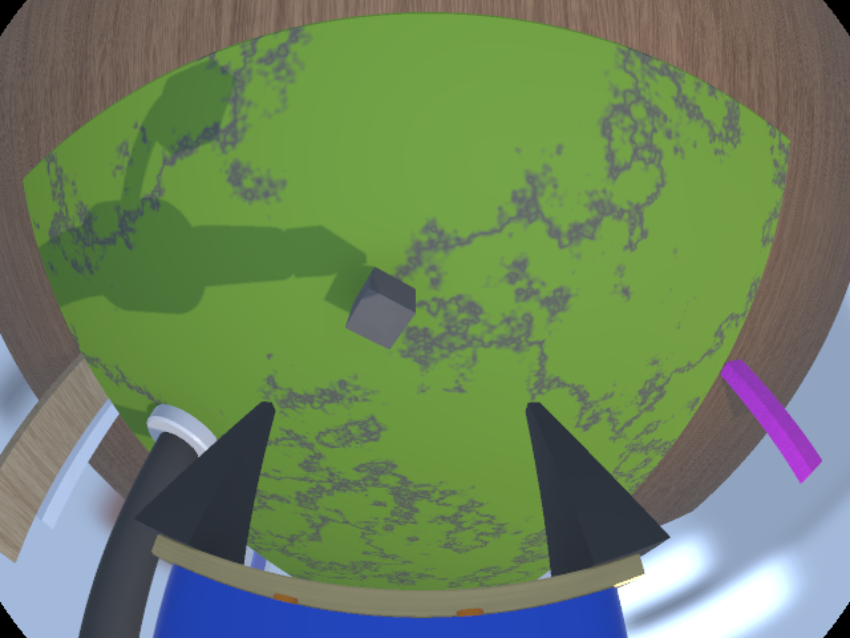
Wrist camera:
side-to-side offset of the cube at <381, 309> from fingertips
From here, 12 millimetres to the left.
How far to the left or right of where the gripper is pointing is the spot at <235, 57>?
90 millimetres to the left.
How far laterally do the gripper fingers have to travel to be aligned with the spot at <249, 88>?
Around 82 millimetres to the left.
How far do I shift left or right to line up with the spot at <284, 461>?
It comes to 133 millimetres to the left.
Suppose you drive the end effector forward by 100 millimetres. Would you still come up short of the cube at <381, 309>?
No.
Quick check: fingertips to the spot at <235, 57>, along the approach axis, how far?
Roughly 101 millimetres.
